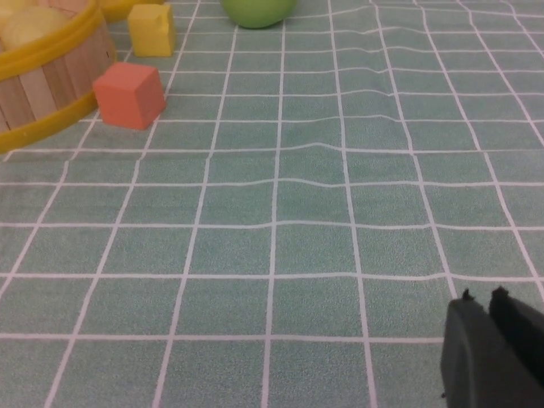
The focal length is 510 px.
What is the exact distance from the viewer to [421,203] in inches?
12.38

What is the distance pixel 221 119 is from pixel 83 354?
211mm

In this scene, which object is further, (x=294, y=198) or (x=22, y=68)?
(x=22, y=68)

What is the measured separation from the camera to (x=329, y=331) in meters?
0.24

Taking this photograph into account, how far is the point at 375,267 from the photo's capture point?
0.27 meters

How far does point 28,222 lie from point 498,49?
41.0cm

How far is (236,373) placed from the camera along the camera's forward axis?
23.8cm

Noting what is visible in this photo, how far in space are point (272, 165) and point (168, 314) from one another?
12.6cm

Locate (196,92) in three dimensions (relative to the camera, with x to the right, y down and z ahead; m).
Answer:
(-0.065, -0.097, 0.448)

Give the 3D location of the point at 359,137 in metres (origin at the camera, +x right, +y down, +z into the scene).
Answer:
(0.062, -0.047, 0.363)

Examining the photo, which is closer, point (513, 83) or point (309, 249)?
point (309, 249)

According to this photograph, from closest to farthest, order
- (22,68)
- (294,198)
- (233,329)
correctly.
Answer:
(233,329), (294,198), (22,68)

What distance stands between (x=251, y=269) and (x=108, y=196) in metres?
0.13

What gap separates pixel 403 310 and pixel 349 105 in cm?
19.2

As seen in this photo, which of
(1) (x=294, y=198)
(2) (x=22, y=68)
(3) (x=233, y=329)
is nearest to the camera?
(3) (x=233, y=329)

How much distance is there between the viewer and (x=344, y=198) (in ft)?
1.04

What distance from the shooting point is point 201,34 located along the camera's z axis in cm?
54.0

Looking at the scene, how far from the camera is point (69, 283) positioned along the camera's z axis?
295 mm

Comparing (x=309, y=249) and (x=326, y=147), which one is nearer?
(x=309, y=249)

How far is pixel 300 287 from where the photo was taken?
26.5cm

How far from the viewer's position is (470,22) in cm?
50.3

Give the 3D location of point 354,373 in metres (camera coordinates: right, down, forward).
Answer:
(0.036, 0.075, 0.225)

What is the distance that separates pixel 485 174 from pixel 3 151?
1.166 ft
